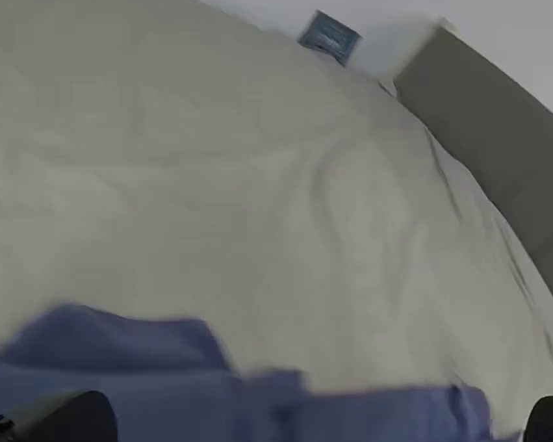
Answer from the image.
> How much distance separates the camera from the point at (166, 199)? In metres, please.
0.340 metres
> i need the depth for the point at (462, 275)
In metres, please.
0.536 metres
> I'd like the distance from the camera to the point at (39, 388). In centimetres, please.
17.9 centimetres
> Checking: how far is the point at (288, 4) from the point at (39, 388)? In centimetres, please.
113.6 centimetres
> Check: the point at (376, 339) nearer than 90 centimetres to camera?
yes
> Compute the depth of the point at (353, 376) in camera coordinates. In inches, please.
12.2 inches
